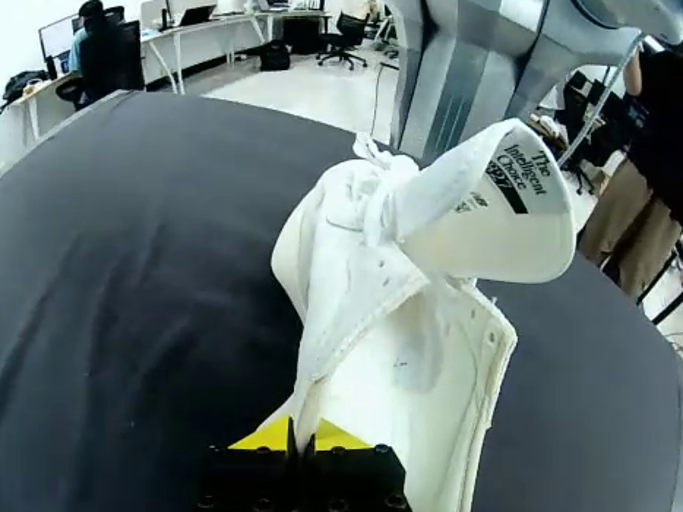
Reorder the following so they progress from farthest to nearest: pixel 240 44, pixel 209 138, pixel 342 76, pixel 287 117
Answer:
pixel 240 44 > pixel 342 76 > pixel 287 117 > pixel 209 138

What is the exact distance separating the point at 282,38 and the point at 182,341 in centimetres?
465.3

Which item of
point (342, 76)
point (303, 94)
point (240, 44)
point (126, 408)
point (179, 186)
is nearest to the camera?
point (126, 408)

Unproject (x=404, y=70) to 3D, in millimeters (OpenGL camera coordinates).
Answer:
(174, 481, -687)

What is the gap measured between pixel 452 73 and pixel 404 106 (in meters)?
0.197

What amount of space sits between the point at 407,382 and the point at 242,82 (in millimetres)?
3385

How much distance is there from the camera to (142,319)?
0.227 metres

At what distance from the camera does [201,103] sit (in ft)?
1.780

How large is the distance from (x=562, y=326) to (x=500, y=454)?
0.182 metres

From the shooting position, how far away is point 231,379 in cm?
20.9

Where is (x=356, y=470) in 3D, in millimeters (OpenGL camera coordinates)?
(6, -60, -72)

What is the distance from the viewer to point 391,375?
0.548 ft

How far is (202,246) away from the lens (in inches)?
11.42

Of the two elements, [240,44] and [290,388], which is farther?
[240,44]

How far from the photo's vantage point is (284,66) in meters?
3.135

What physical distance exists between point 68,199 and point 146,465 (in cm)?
40.0

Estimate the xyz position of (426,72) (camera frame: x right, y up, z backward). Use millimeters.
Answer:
(215, 447, -634)

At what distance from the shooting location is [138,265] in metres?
0.264

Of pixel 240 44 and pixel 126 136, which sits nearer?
pixel 126 136

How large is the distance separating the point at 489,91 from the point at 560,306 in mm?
496

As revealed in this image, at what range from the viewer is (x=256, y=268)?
28.2 cm

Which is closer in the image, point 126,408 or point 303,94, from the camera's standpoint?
point 126,408

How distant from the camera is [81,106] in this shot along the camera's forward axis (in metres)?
1.416
